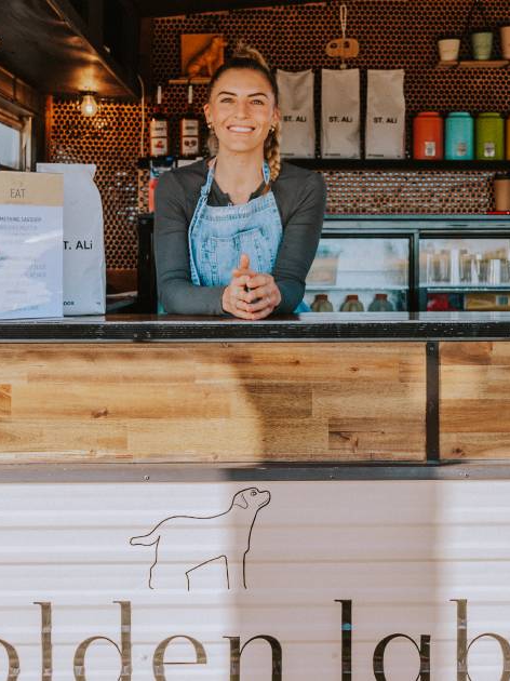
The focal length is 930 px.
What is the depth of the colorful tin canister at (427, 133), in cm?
528.1
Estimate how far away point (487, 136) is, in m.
5.31
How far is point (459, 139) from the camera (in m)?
5.28
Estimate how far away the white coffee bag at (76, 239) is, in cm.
218.6
